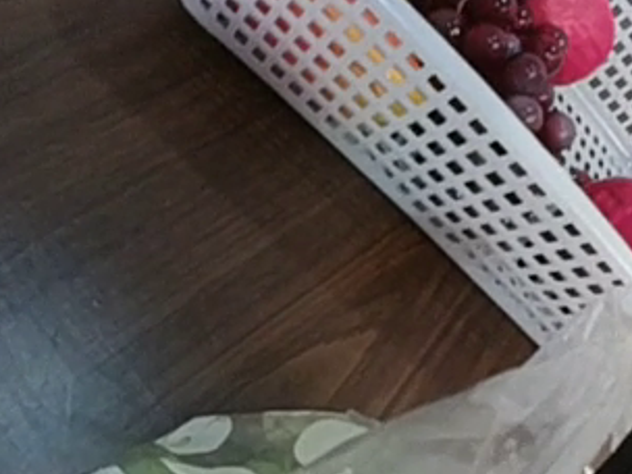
Give me the range from the camera to the point at <429, 53>.
=> Its depth is about 206 millimetres.
The point at <277, 59> and the point at <32, 163>: which of them is farther from the lens?
=> That's the point at <277, 59>.
If I drew a straight line from the point at <429, 53> to the point at <277, 59>, how long would it be?
=> Estimated: 89 millimetres.
Depth-wise, how much farther is the point at <512, 290> than the point at <75, 206>?
=> My estimate is 65 millimetres.
